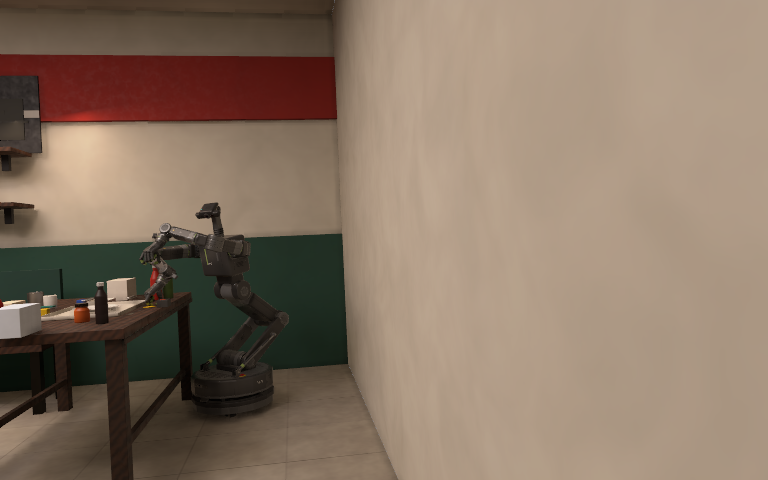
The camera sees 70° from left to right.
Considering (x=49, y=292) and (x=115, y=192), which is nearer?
(x=49, y=292)

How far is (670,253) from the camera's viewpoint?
24.49 inches

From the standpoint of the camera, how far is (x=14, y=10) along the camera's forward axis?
14.264 feet

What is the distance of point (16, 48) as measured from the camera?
4352mm

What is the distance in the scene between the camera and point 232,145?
4623mm

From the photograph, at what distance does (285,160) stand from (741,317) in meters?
4.394

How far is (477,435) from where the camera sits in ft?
4.384

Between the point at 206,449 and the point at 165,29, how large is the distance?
3356 millimetres

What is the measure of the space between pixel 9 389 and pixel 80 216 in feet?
4.738

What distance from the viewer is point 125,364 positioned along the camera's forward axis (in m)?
2.424

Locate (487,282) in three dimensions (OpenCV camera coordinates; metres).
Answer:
(0.228, 0.093, 1.218)

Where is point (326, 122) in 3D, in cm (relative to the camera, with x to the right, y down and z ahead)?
(-49.3, -100.7, 474.9)

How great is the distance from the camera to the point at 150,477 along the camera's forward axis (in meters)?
2.628

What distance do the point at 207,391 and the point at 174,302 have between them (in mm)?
586

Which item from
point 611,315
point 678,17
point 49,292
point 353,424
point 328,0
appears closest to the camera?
point 678,17

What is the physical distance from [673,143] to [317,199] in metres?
4.233

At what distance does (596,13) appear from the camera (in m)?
0.747

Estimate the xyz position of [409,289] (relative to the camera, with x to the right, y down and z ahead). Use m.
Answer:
(0.095, 0.184, 2.054)

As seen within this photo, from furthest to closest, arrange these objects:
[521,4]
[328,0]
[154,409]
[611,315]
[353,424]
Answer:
[328,0] > [353,424] > [154,409] > [521,4] > [611,315]

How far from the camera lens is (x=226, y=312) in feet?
15.028

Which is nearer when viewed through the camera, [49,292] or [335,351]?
[49,292]

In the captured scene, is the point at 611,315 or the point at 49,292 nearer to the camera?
the point at 611,315

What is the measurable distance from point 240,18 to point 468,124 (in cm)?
394.2
